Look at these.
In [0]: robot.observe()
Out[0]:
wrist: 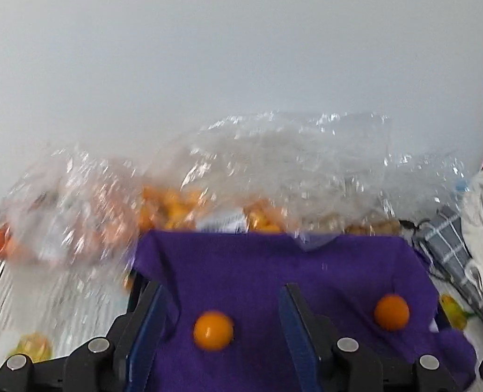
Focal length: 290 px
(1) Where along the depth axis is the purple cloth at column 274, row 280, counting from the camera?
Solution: About 30.5 cm.
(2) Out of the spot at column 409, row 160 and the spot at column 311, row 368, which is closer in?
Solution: The spot at column 311, row 368.
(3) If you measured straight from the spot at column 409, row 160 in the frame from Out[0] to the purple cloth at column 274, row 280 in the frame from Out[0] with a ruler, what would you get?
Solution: About 27.8 cm.
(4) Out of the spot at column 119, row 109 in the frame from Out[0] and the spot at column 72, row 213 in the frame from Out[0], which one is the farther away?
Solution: The spot at column 119, row 109 in the frame from Out[0].
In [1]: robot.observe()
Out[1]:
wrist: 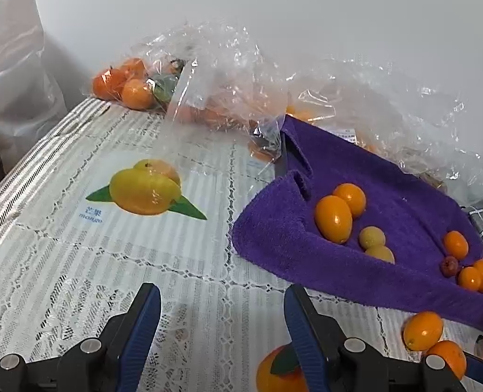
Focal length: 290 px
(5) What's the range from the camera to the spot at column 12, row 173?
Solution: About 17.5 cm.
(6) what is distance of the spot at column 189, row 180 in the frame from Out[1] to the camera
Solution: About 23.8 cm.
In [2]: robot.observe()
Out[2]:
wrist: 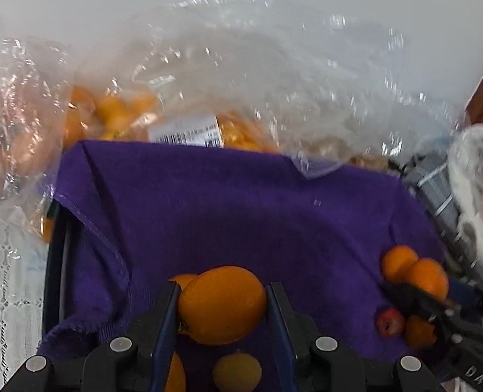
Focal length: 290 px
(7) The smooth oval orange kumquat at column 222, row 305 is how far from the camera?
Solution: About 10.0 cm.
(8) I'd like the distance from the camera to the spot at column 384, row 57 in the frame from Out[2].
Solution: About 24.3 cm.
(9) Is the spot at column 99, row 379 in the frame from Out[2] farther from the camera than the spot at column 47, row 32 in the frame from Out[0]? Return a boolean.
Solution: False
